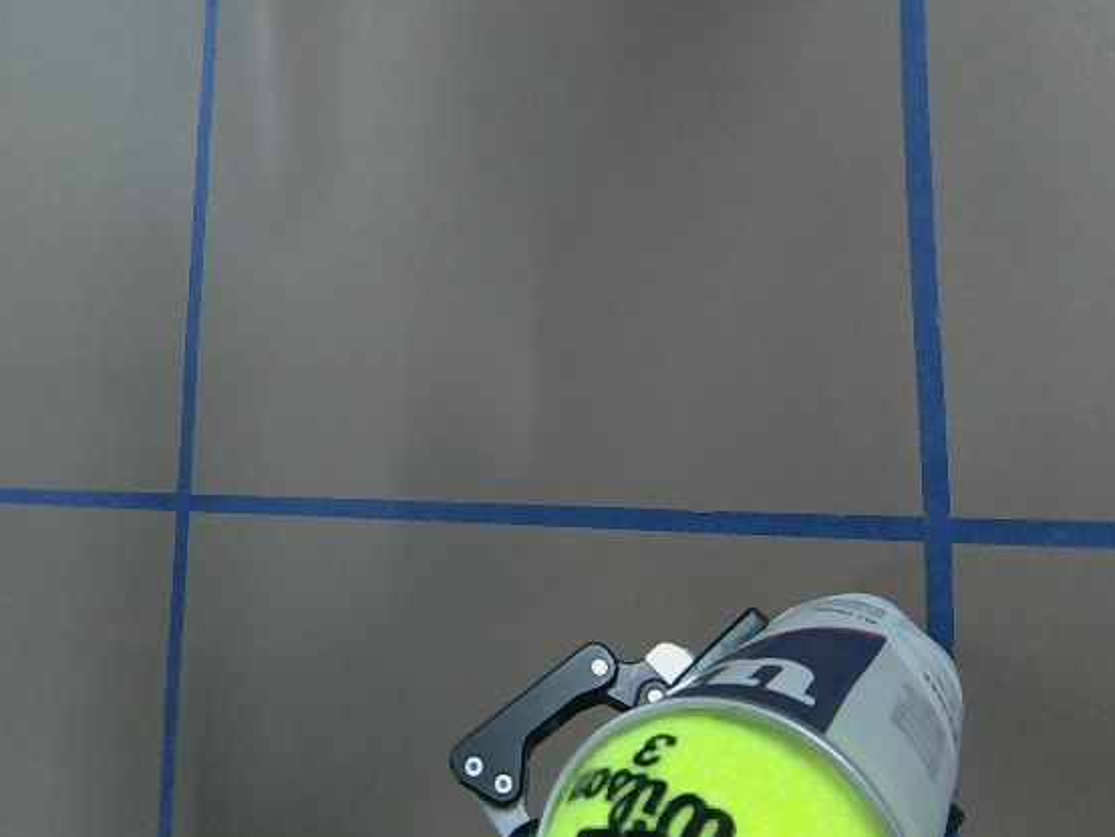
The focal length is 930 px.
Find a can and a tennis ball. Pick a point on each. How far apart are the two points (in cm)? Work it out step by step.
Can: at (806, 749), depth ≈ 16.9 cm
Tennis ball: at (737, 793), depth ≈ 15.9 cm
Gap across the image ≈ 1.5 cm
Depth gap = 16.9 - 15.9 = 1.0 cm
Straight-line distance = √(gap across the image² + depth gap²) = √(1.5² + 1.0²) = 1.8 cm
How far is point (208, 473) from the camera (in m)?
0.530
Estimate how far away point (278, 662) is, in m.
0.496
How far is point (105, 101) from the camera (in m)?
0.598
